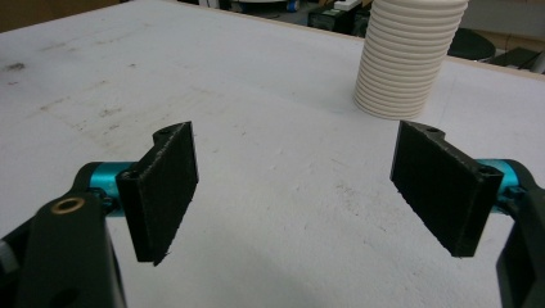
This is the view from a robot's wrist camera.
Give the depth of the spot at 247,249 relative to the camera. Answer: 171 mm.
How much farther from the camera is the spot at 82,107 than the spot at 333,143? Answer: 50 mm.
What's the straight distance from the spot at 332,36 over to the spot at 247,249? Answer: 382 mm.
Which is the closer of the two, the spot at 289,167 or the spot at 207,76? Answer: The spot at 289,167.
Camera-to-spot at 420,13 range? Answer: 208 mm.
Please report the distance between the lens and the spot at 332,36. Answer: 442 mm.
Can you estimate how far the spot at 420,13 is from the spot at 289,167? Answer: 152 mm.
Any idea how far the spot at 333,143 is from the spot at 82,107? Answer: 262 mm.
